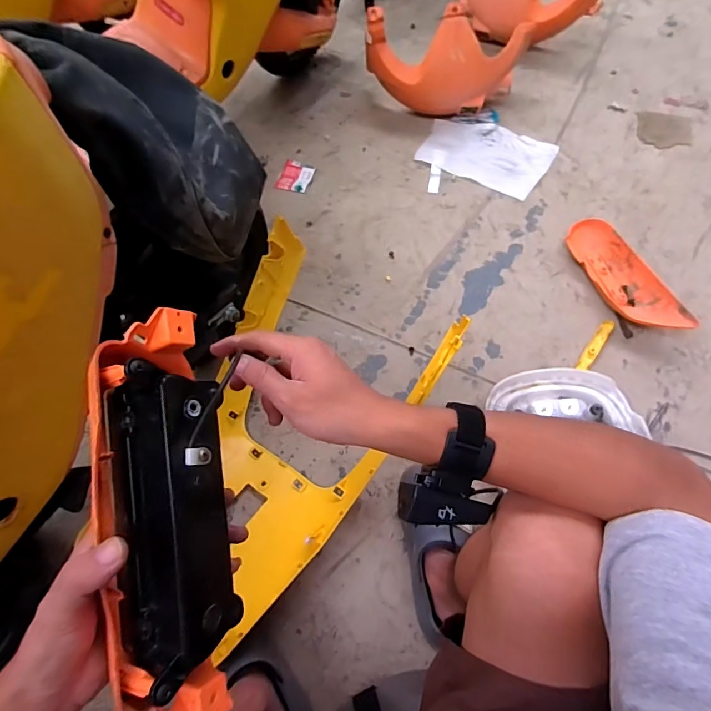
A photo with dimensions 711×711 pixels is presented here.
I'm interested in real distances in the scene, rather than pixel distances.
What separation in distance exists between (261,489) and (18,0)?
4.324 feet

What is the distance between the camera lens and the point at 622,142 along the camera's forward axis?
3.872 feet

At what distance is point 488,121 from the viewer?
4.058 ft

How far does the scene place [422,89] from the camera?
46.30 inches

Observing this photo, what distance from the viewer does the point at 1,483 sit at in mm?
453

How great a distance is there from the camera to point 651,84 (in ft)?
4.263

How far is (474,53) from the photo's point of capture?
3.700 feet

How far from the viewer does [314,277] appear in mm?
1008

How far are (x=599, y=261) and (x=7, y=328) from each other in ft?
3.417

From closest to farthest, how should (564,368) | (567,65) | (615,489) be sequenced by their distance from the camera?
1. (615,489)
2. (564,368)
3. (567,65)

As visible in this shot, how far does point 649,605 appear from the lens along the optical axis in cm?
23.4

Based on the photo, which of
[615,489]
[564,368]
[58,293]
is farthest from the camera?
[564,368]

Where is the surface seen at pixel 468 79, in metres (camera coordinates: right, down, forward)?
(0.293, -0.707, 1.164)

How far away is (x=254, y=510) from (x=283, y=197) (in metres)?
0.771

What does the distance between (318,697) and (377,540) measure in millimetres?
233

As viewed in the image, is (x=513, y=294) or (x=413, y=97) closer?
(x=513, y=294)

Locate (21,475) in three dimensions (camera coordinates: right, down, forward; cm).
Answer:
(-36.3, 13.2, 47.0)

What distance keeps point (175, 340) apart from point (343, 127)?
45.38 inches

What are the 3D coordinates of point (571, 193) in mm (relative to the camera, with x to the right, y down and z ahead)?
(534, -394, 1097)

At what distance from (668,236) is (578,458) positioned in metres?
0.978

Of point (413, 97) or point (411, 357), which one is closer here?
point (411, 357)

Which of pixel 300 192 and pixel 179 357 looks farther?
pixel 300 192

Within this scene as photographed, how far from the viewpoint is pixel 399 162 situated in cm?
118.5
